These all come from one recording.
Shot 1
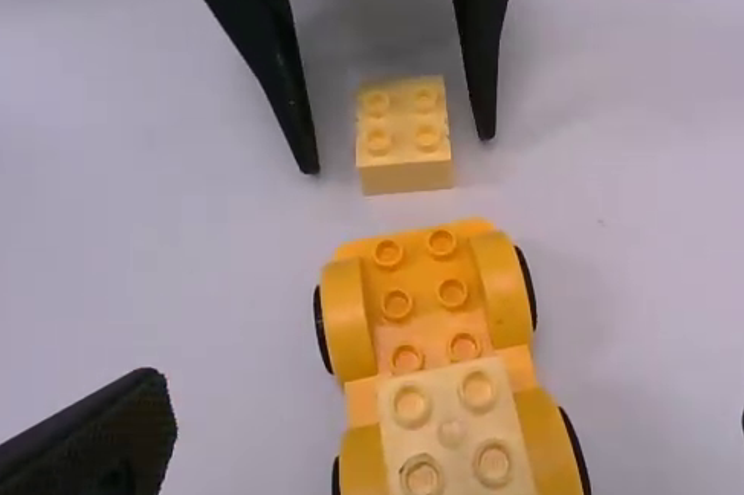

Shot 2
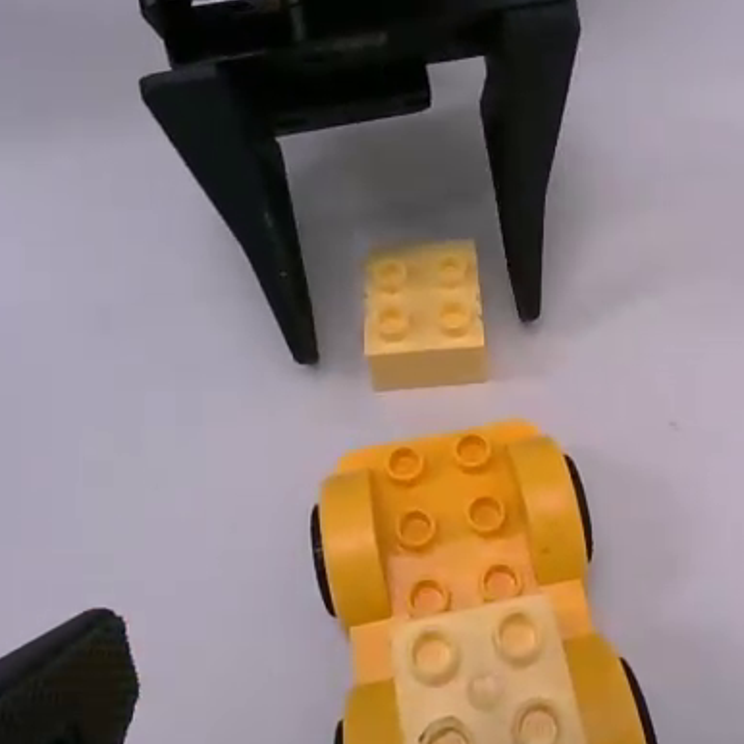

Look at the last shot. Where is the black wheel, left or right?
Right

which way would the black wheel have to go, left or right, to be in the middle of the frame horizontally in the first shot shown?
Left

